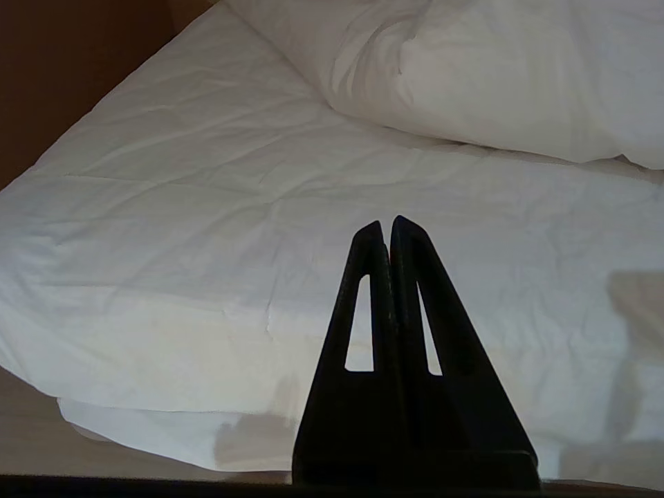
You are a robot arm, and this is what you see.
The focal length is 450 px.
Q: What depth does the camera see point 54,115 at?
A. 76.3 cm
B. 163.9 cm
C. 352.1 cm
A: B
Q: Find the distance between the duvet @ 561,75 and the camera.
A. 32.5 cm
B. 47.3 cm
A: B
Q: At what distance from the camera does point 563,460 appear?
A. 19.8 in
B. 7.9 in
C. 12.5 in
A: A
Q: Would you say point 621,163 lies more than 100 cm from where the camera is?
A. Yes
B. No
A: B
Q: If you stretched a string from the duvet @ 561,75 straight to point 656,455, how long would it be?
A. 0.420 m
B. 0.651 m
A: A
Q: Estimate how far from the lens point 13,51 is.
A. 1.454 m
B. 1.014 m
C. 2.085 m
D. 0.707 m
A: A
